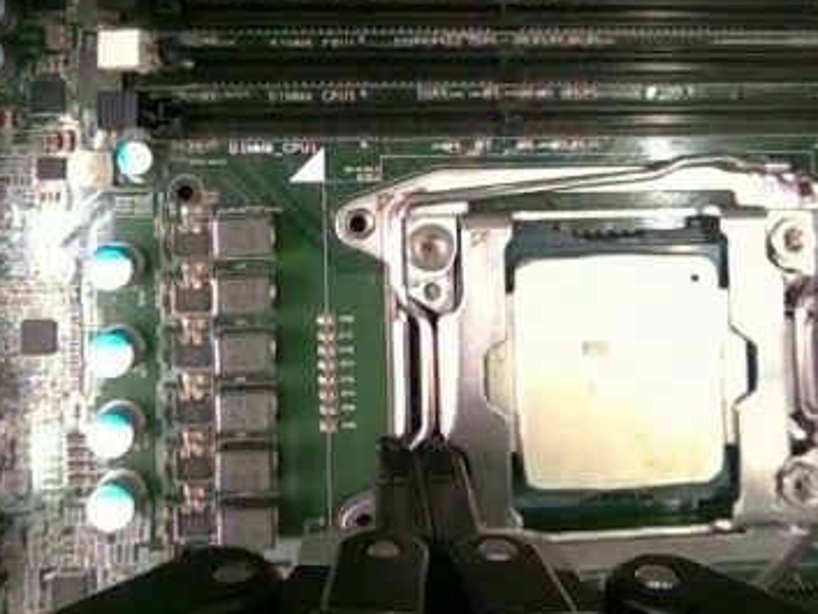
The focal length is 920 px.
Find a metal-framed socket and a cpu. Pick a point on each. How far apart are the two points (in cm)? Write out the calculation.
Metal-framed socket: at (809, 364), depth ~ 17.4 cm
Cpu: at (619, 376), depth ~ 17.0 cm
Difference across the image ~ 3.8 cm
Depth difference = 17.4 - 17.0 = 0.4 cm
Distance = sqrt(difference across the image**2 + depth difference**2) = sqrt(3.8**2 + 0.4**2) = 3.8 cm
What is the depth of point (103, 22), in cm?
17.2
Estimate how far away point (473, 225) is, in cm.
17.1
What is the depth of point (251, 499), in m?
0.169
